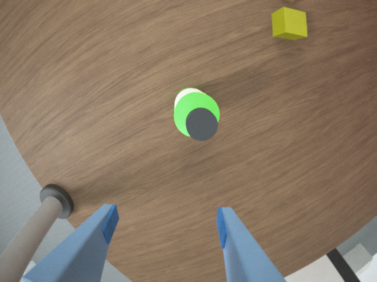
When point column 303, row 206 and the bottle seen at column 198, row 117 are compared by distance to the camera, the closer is the bottle seen at column 198, row 117.
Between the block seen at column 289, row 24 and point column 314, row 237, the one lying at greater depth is point column 314, row 237.
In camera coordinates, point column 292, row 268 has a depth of fifty-two centimetres.
